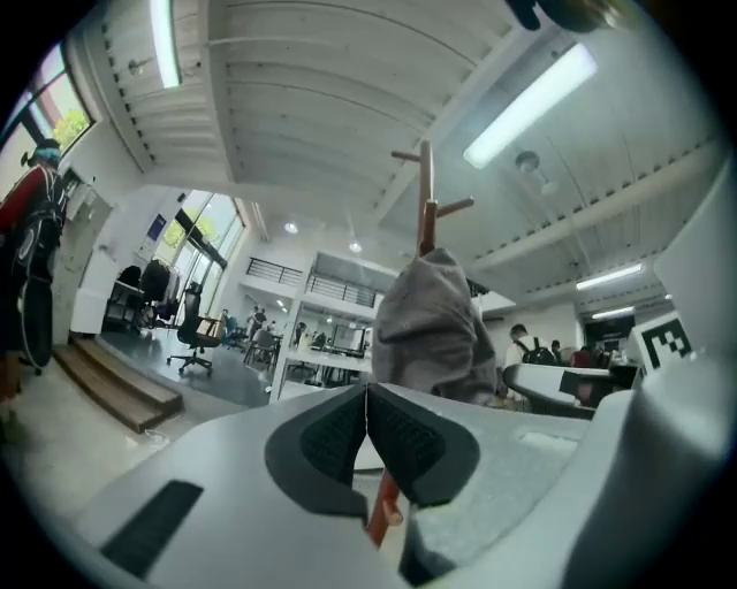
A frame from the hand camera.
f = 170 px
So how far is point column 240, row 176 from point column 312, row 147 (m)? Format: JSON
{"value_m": 1.06}

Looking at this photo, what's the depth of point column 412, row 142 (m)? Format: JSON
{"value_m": 1.23}

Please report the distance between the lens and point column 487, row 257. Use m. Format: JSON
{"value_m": 2.43}

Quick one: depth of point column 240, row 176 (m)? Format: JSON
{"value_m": 1.62}

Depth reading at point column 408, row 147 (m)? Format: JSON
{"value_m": 1.29}

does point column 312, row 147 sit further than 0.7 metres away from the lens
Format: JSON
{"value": true}

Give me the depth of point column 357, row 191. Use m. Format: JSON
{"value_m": 1.89}

